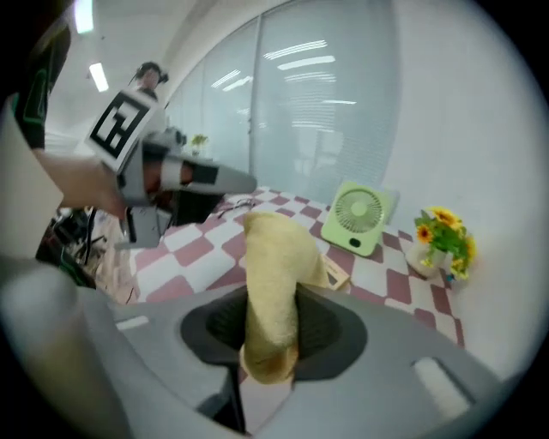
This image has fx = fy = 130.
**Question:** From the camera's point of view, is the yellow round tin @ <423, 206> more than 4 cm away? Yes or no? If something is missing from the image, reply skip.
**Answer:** skip

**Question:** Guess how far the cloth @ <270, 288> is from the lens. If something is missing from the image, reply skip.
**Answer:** 9.1 cm

